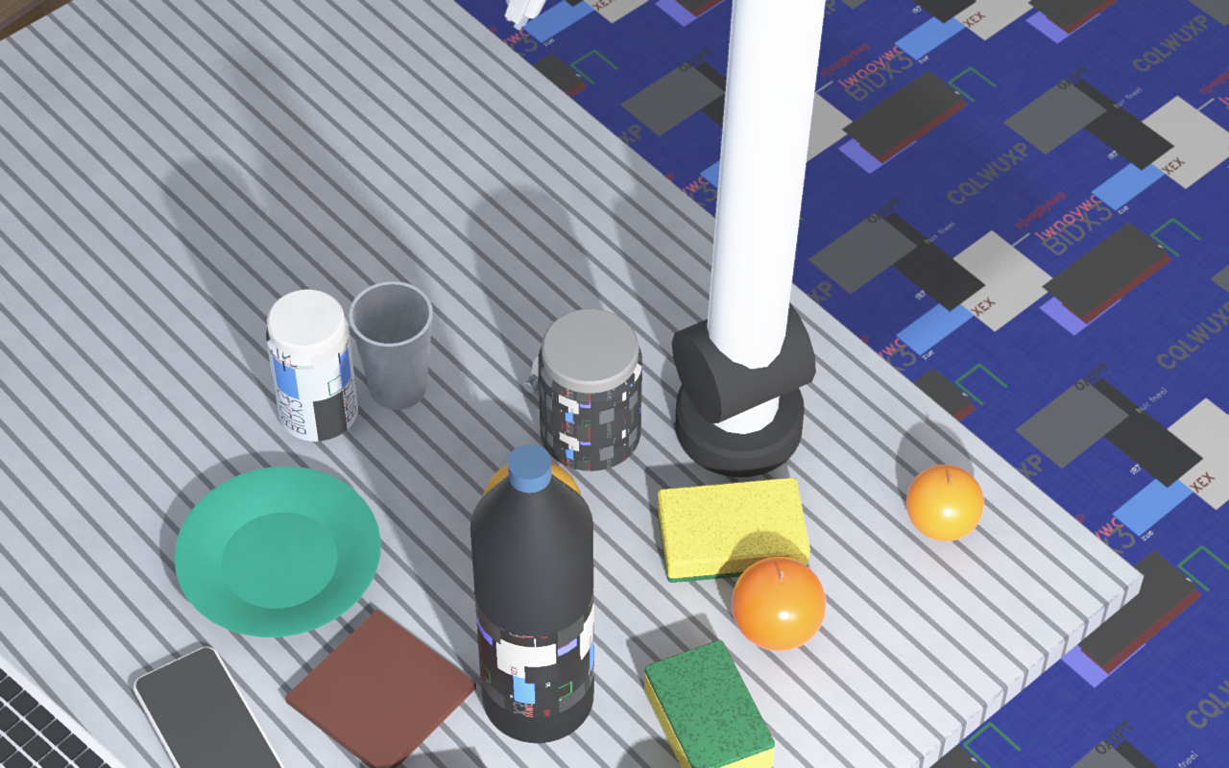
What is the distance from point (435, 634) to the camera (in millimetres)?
2109

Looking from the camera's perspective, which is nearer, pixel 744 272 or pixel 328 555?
pixel 744 272

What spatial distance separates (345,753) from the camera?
6.703 ft

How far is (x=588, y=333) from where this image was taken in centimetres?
214.0

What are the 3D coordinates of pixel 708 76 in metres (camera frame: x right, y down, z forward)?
(0.128, -0.420, 3.621)

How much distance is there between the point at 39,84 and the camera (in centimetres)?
247.4

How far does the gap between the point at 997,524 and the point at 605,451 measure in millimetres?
327

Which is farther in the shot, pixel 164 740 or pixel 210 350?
pixel 210 350

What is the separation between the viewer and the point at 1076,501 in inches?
125.67

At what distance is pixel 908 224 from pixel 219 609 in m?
1.571

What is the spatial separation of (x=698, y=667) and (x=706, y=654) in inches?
0.54

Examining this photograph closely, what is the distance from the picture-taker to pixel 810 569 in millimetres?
2086

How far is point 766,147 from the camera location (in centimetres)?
190.0

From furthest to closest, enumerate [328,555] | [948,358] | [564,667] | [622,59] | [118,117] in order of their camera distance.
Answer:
1. [622,59]
2. [948,358]
3. [118,117]
4. [328,555]
5. [564,667]

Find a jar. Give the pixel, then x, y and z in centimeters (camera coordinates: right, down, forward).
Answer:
(590, 390), at (-2.0, 0.5, 211.7)

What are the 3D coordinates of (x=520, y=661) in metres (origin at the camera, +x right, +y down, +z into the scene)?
(-0.069, 0.205, 1.956)

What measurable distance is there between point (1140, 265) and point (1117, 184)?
0.140m

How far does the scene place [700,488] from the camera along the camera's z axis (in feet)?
7.091
